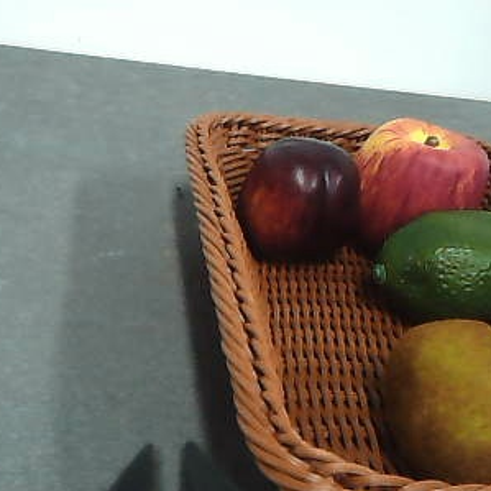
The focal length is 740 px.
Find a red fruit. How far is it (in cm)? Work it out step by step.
Pixel: (421, 176)
Edge pixels: (358, 190), (481, 148)
Apparent size = sqrt((481 - 358)^2 + (190 - 148)^2) = 130 px
Real size ≈ 6.6 cm
Distance from the camera = focal length * real size / apparent size = 740 * 6.6 / 130 = 37.6 cm
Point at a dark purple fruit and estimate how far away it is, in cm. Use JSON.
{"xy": [299, 197], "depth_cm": 37.1}
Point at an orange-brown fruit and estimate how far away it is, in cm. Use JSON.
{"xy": [472, 403], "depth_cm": 25.7}
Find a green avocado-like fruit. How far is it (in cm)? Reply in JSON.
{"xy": [463, 263], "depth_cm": 34.0}
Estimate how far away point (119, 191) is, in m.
0.48
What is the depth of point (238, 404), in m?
0.23
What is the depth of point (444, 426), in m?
0.26
